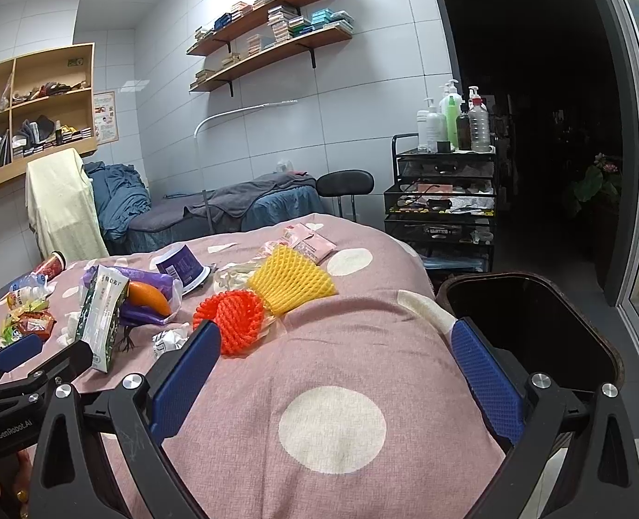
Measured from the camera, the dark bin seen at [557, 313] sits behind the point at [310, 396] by 13.2 cm.
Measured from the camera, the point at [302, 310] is 31.4 cm away.
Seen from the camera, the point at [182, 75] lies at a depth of 186.2 cm.
